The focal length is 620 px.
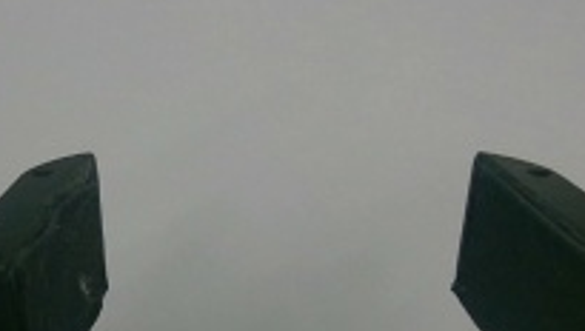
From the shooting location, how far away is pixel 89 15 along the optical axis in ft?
0.811

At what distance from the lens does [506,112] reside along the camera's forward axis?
0.231 meters

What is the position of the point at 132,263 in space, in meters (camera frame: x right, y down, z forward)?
(-0.047, 0.029, 0.175)

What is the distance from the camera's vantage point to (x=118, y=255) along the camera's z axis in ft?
0.580

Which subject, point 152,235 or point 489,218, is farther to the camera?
point 152,235

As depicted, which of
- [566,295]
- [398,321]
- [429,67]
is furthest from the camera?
[429,67]

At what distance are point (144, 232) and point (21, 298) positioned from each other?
0.366 feet

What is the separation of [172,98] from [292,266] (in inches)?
3.11

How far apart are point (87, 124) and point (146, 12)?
64mm

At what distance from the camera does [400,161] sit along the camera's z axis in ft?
0.691

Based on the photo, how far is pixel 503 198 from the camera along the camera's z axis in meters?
0.098

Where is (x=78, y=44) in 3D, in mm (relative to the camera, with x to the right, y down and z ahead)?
(-82, -46, 235)

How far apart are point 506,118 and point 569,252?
0.505 ft

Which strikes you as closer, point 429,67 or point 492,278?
point 492,278

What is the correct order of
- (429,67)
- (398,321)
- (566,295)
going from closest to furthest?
(566,295) < (398,321) < (429,67)

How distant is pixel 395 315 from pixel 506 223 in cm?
8.3

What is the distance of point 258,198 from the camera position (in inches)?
7.67

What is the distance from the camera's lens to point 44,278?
7.8 cm

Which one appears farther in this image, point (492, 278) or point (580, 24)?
point (580, 24)

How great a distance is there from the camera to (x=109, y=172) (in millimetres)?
196

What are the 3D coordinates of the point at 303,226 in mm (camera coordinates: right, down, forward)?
(3, 19, 190)

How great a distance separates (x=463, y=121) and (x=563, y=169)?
37 millimetres

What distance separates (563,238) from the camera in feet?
0.276
